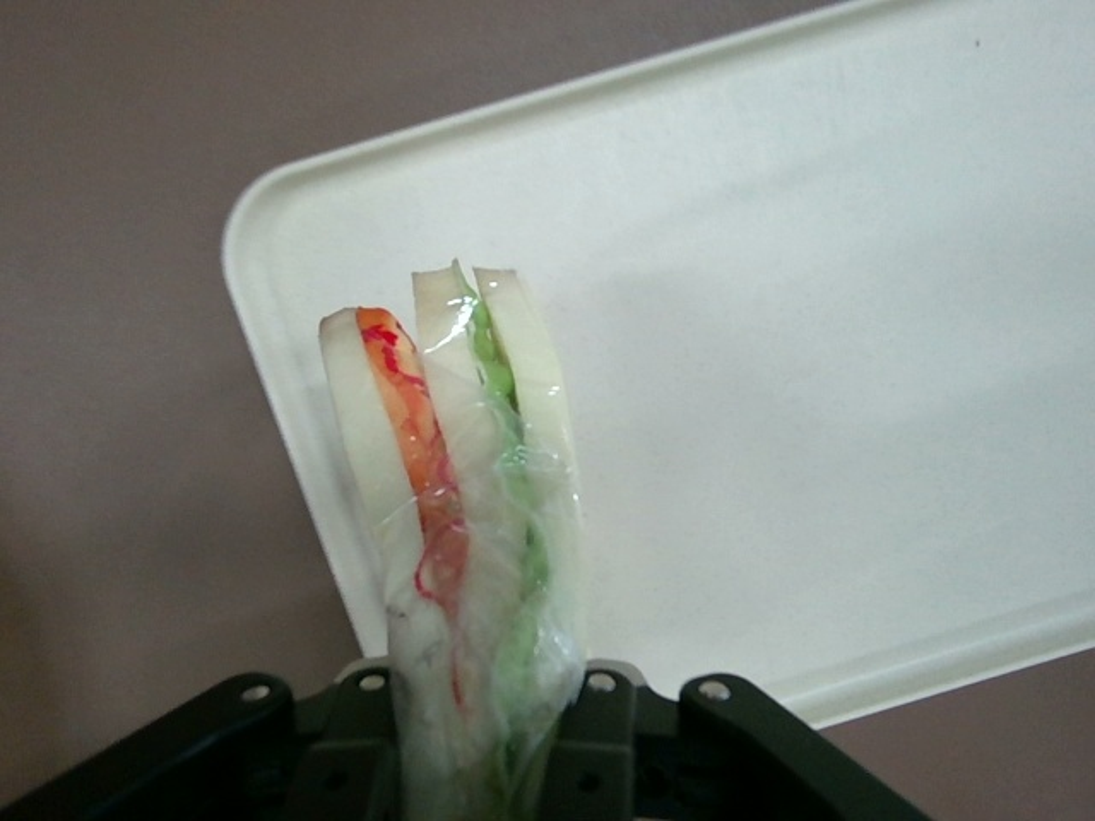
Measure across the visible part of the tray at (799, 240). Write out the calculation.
True span ≈ 27.3 cm
Edge pixels: (638, 65), (827, 722)
Span in the image = √((827 - 638)² + (722 - 65)²) = 684 px
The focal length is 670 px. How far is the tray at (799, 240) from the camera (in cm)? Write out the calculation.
Depth = focal length × true span / span in the image = 670 × 27.3 / 684 = 26.7 cm
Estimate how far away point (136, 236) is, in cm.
23.8
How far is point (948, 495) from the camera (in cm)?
26.8
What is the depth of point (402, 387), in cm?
14.8
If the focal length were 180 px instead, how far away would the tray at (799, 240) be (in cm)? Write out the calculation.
Depth = focal length × true span / span in the image = 180 × 27.3 / 684 = 7.2 cm
